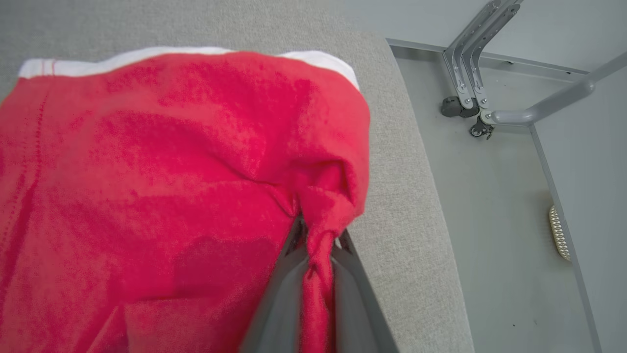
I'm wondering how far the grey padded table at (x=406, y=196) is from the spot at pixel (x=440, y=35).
27 inches

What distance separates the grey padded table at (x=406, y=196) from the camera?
8 inches

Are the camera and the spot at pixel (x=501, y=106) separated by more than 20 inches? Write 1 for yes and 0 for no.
1

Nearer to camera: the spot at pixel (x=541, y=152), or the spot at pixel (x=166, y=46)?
the spot at pixel (x=166, y=46)

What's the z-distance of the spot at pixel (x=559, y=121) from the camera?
25 inches

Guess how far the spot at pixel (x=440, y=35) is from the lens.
25 inches

